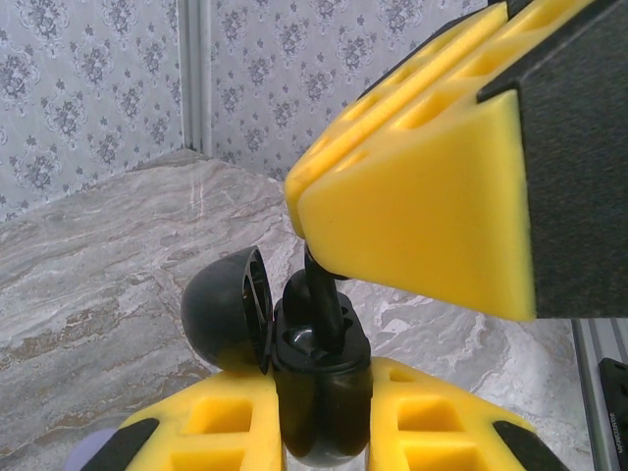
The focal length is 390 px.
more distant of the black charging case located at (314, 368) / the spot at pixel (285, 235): the spot at pixel (285, 235)
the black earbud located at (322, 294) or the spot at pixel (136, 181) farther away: the spot at pixel (136, 181)
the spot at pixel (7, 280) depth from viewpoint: 41.3 cm
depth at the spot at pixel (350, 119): 9.3 cm
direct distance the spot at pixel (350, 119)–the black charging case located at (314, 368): 5.8 cm
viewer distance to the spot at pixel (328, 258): 7.1 cm
